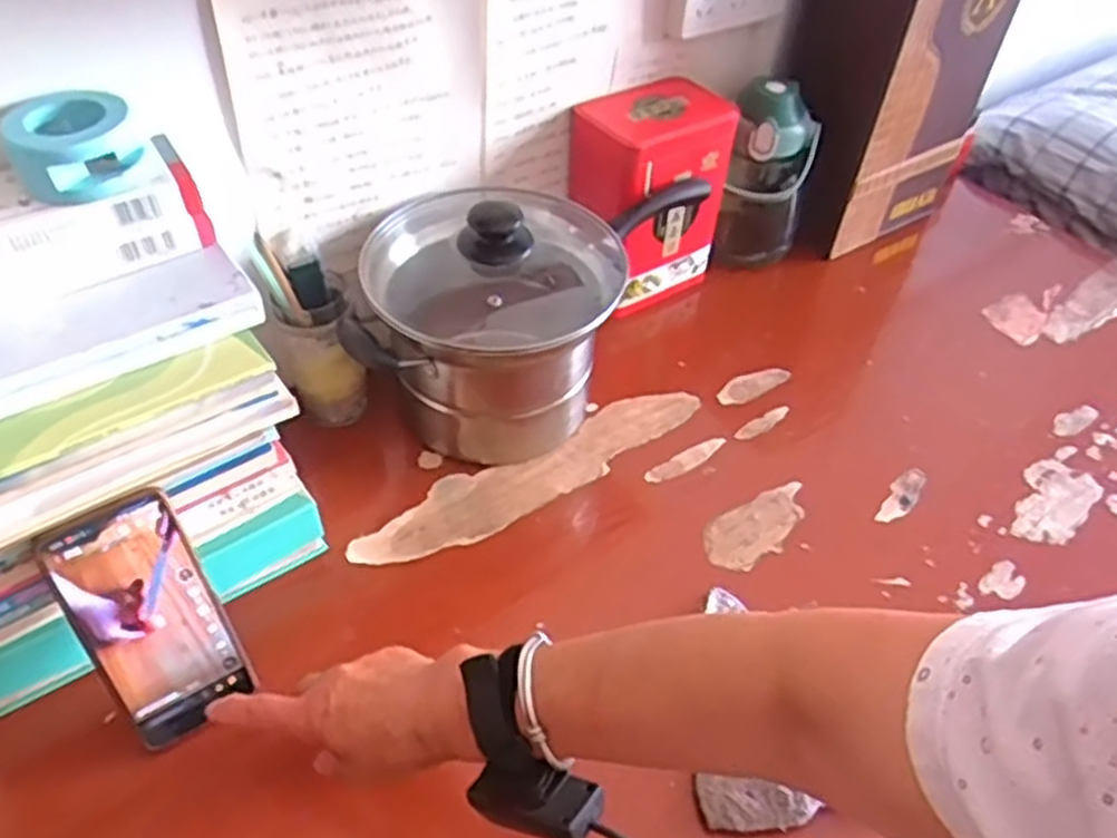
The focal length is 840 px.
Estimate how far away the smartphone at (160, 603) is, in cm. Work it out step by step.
Edge pixels: (93, 511), (202, 725)
Physical size across the line of sight ~ 15.1 cm
Apparent size = sqrt((202 - 93)**2 + (725 - 511)**2) = 240 px
Depth = focal length * physical size / apparent size = 840 * 15.1 / 240 = 52.9 cm
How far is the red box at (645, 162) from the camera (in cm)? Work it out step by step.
Edge pixels: (652, 81), (652, 303)
Physical size across the line of sight ~ 22.5 cm
Apparent size = 303 - 81 = 222 px
Depth = focal length * physical size / apparent size = 840 * 22.5 / 222 = 85.1 cm
